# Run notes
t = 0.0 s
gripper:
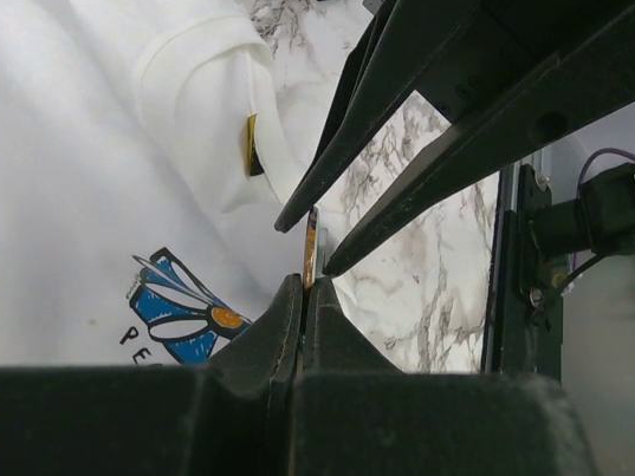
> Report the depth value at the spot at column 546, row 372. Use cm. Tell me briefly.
About 51.1 centimeters.
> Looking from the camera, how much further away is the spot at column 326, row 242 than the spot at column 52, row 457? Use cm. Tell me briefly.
That's about 31.0 centimeters.
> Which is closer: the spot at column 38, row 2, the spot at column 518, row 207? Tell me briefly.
Looks like the spot at column 38, row 2.
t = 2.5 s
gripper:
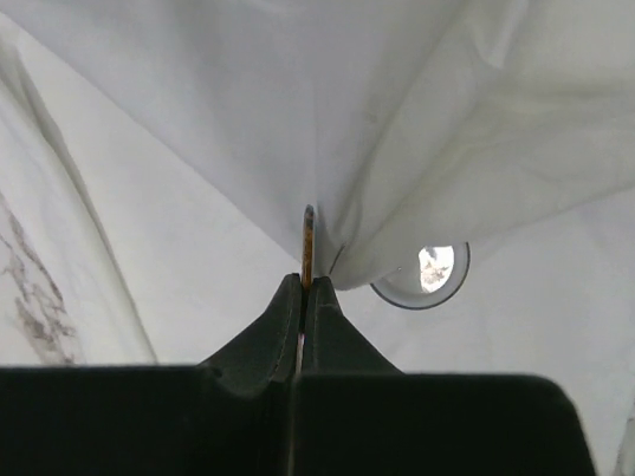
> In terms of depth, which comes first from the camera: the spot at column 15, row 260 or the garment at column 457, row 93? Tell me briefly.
Going with the garment at column 457, row 93.
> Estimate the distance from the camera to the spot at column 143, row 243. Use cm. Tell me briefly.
I'd say 31.4 centimeters.
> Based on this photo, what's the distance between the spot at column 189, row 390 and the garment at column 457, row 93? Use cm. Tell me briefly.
That's roughly 19.6 centimeters.
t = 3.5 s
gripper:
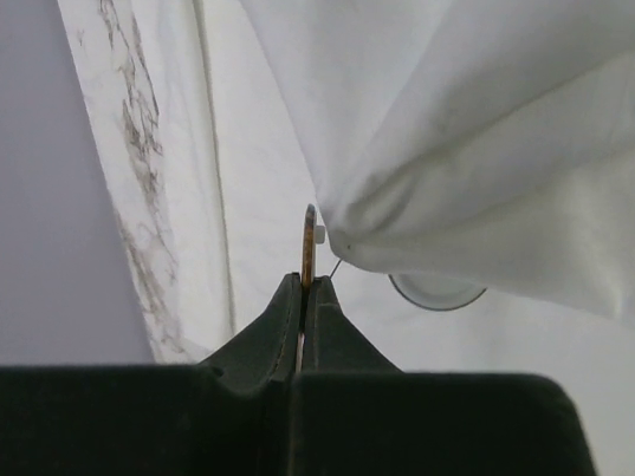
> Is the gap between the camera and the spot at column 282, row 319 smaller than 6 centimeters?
no
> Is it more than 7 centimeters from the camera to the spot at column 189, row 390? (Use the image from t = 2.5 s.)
no
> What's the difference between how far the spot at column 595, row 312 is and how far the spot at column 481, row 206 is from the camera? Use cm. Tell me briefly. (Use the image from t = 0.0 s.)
13.5 centimeters behind.
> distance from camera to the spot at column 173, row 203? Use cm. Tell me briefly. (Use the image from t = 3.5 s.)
Around 38.7 centimeters.
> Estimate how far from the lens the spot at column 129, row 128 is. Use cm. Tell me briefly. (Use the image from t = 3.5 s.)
Its depth is about 39.9 centimeters.
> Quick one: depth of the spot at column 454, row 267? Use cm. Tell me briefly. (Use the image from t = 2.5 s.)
I'd say 25.3 centimeters.
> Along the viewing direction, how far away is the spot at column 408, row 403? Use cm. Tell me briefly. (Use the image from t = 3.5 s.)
I'd estimate 3.3 centimeters.
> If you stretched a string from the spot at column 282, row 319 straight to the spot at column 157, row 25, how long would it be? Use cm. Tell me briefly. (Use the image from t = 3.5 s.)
I'd say 28.1 centimeters.
